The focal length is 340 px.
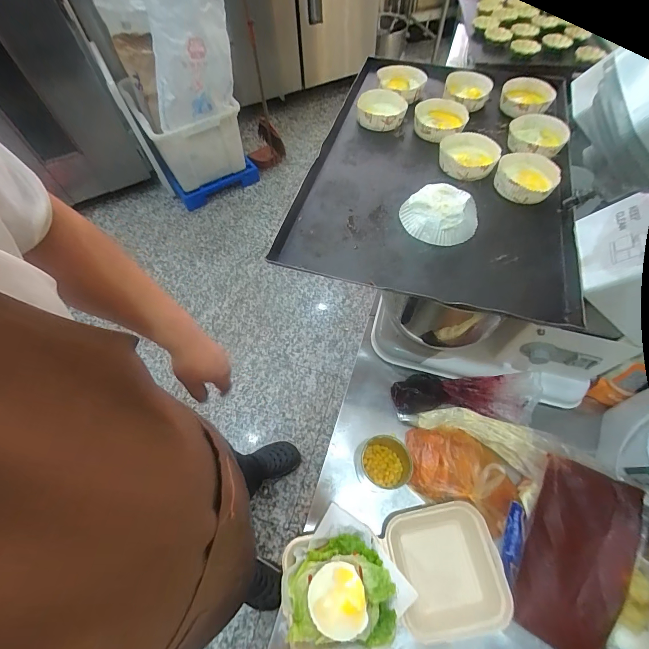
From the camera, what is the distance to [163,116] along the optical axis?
168.9 centimetres

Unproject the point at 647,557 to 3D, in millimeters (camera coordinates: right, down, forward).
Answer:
(468, 338, 487)

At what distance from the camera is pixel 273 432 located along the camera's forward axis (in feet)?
4.537

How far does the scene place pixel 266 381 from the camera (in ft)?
4.919

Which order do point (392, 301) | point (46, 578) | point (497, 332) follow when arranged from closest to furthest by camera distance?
point (46, 578)
point (497, 332)
point (392, 301)

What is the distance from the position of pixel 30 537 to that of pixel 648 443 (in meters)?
0.690

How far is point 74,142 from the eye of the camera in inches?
72.01

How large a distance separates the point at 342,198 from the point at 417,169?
155 millimetres

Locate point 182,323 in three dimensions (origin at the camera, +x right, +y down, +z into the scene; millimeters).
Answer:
(-198, -2, 470)

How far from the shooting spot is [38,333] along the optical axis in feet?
0.650

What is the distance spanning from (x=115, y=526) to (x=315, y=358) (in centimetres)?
135.2

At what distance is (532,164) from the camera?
22.28 inches

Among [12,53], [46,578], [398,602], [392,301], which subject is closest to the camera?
[46,578]

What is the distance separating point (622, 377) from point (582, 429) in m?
0.202

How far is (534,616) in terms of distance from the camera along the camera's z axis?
46.3 centimetres

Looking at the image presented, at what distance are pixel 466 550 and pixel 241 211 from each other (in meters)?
1.996

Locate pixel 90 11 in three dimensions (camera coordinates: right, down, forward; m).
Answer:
(-1.248, -1.668, 1.793)

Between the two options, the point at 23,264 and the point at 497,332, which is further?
the point at 497,332

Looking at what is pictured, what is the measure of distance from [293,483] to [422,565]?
2.836 feet

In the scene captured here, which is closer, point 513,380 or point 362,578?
point 362,578

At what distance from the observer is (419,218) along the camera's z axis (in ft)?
1.631

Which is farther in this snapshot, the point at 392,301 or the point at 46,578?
the point at 392,301

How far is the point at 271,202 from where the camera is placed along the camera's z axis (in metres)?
2.060
